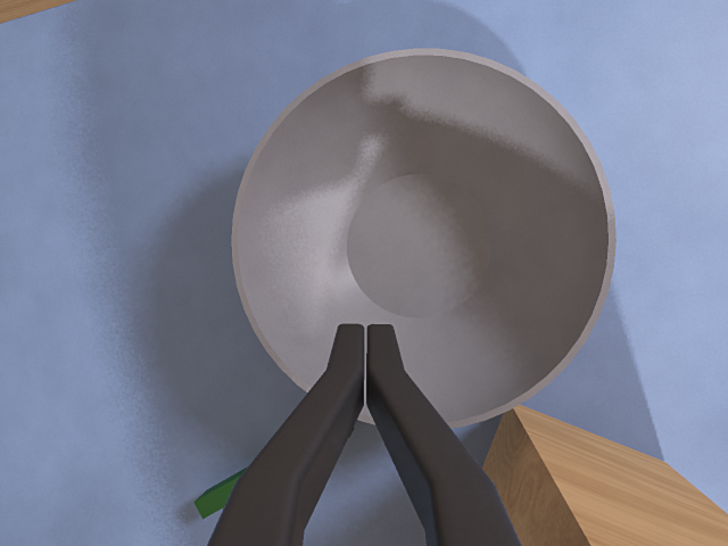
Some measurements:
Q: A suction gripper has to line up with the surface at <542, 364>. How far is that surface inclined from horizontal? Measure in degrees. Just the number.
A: 75
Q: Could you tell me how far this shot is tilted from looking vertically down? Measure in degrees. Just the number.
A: 8
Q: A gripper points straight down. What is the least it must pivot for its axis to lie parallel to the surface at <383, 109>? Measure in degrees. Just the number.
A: 37
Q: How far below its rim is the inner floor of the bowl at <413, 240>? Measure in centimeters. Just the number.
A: 4.8
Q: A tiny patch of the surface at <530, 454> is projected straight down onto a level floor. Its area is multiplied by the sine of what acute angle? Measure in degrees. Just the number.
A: 0
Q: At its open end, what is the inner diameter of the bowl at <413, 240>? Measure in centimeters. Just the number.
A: 14.1
